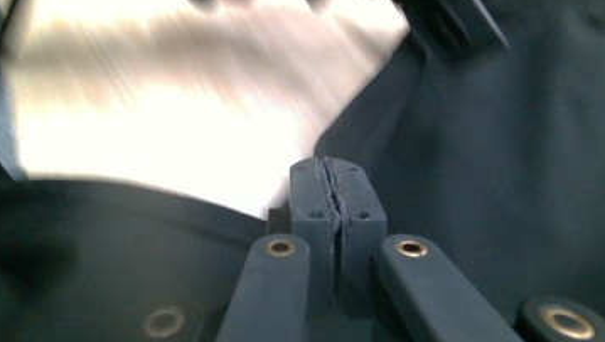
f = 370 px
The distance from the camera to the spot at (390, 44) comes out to 23 cm.
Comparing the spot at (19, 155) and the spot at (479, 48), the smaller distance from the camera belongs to the spot at (479, 48).
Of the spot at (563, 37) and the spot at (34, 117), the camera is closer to the spot at (34, 117).
